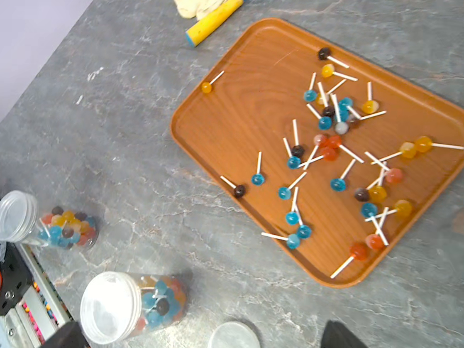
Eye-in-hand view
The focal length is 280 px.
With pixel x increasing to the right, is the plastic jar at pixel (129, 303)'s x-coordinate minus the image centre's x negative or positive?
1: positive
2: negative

2

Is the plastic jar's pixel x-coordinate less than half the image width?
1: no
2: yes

2

